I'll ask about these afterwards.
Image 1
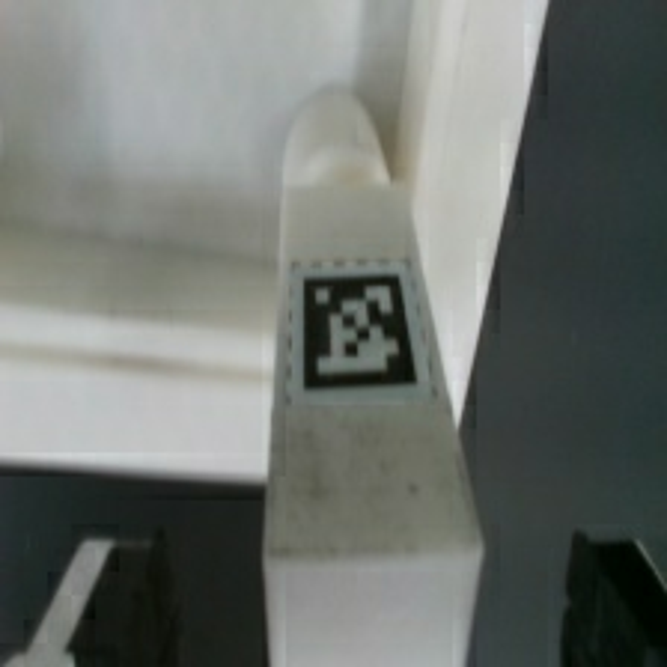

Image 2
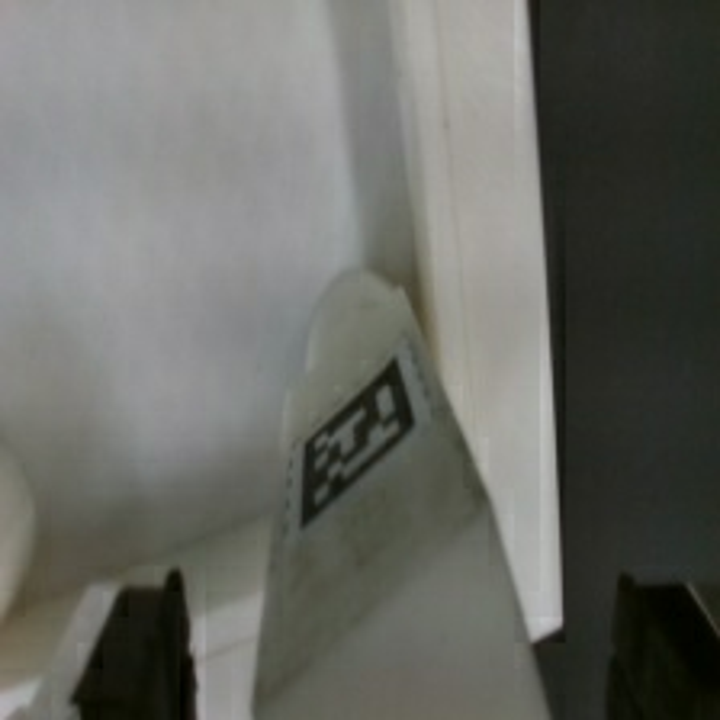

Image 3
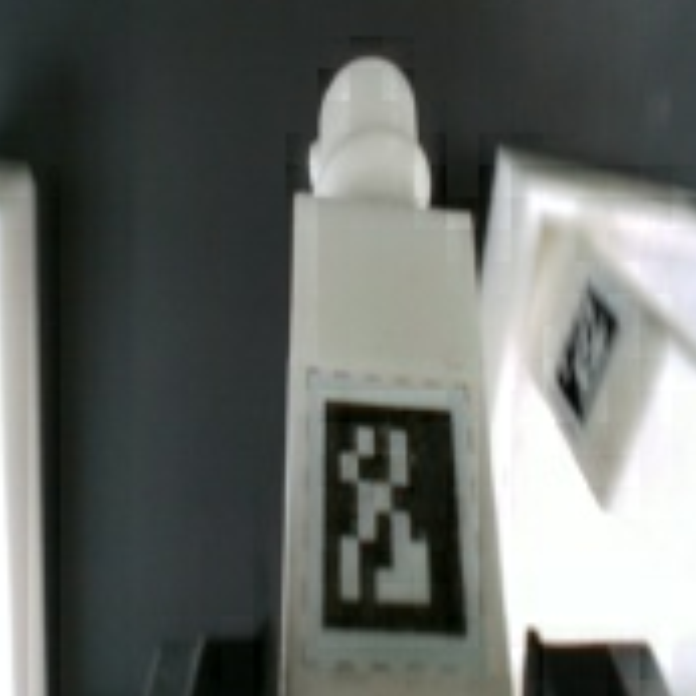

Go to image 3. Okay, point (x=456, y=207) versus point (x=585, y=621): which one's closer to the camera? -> point (x=456, y=207)
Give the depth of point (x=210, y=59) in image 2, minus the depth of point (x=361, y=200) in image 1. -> 0.024m
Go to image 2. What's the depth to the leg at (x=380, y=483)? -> 0.075m
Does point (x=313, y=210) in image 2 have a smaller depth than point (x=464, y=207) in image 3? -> yes
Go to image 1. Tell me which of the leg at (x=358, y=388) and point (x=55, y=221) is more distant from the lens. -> point (x=55, y=221)
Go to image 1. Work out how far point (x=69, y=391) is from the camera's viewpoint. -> 0.136m
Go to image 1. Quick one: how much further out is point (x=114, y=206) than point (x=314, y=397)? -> 0.068m
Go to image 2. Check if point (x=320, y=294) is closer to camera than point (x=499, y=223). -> no
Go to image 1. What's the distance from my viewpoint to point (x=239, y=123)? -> 0.145m
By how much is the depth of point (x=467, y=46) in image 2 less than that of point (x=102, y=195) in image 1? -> 0.031m
